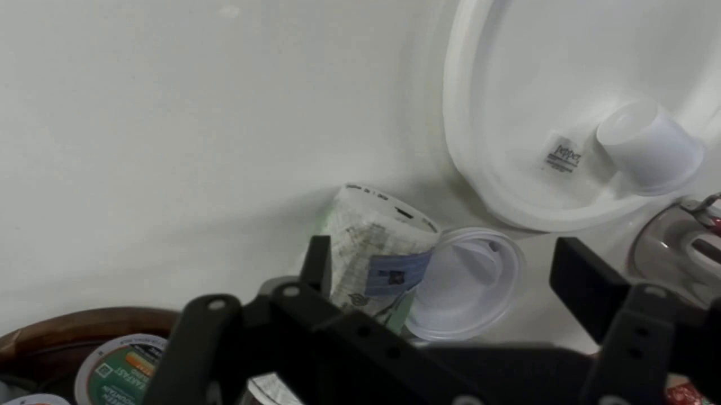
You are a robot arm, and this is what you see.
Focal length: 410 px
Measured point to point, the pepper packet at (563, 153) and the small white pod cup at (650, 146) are 4.7 cm apart.
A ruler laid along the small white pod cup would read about 5.9 cm.
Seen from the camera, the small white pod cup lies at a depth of 24.3 cm.
